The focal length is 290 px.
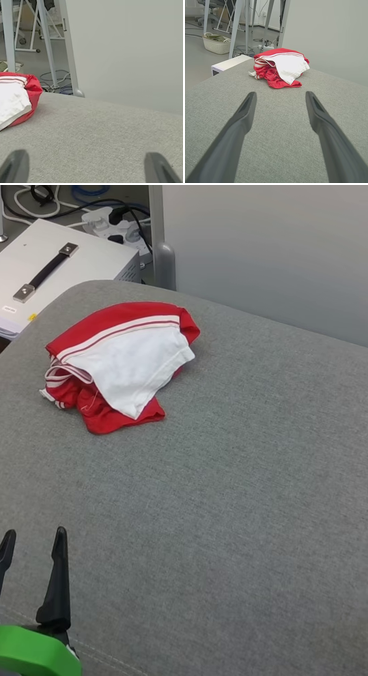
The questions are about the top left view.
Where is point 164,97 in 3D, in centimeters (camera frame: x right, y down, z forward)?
(17.6, 1.5, 70.8)

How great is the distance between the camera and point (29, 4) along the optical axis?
2549 mm

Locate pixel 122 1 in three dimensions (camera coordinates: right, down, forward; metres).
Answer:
(0.071, -0.202, 0.699)

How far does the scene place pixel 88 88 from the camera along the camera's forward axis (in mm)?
880

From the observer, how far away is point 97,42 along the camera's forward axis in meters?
0.80

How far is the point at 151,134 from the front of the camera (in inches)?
15.13

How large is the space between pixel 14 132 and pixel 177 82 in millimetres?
402

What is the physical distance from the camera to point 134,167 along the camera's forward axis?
318mm

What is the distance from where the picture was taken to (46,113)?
0.49 m

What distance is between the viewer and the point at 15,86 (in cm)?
45.8

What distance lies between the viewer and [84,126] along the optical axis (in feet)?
1.40

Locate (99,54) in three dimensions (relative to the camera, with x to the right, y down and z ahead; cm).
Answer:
(2.2, -9.7, 80.4)

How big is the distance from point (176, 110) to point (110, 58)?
0.716ft

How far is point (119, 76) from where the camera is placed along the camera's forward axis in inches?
30.86

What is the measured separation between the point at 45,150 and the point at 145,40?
1.374 ft

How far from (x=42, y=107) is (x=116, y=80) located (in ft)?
1.06
